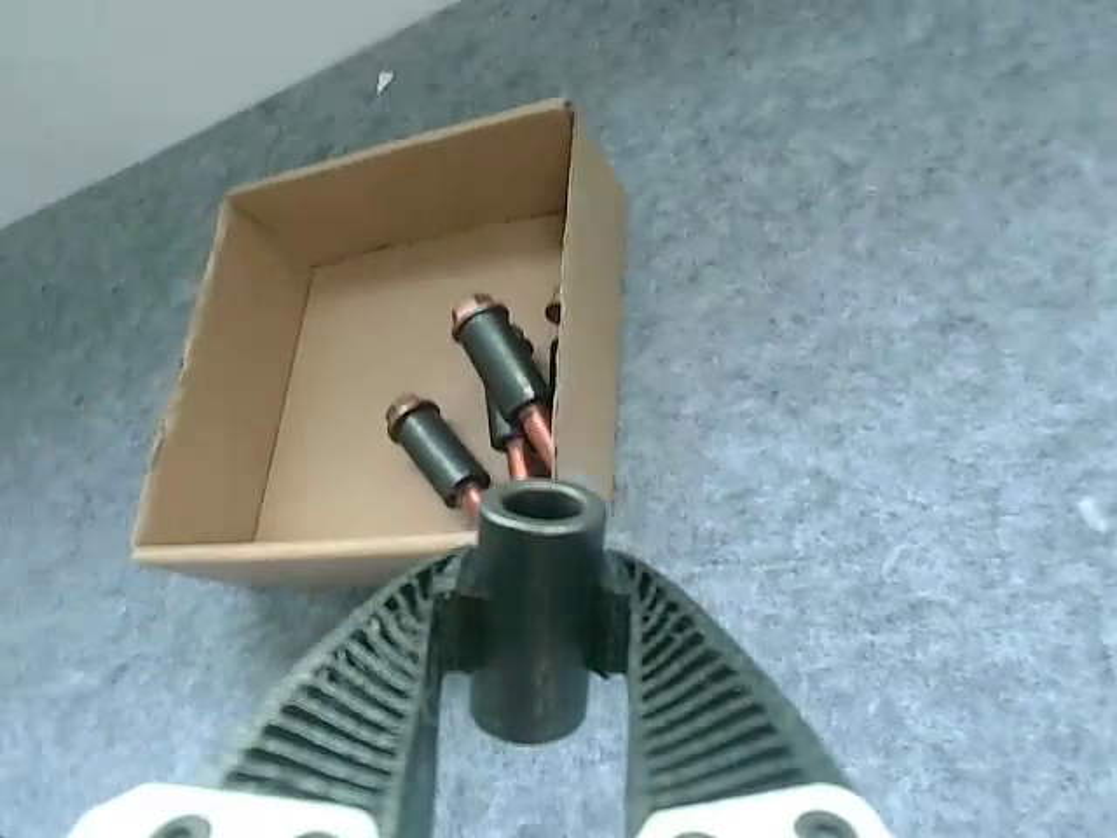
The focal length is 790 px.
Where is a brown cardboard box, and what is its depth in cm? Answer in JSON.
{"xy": [342, 261], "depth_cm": 34.7}
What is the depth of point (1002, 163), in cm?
24.1
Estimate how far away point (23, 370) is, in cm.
42.7
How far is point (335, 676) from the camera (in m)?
0.094
